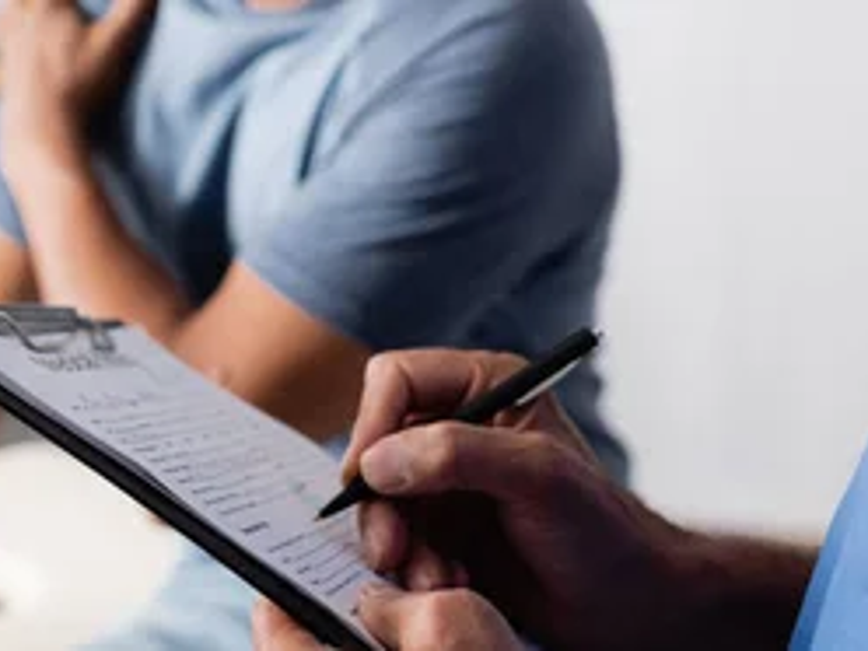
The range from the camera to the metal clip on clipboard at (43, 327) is 1.33 m.
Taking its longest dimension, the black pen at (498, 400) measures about 0.14 m.
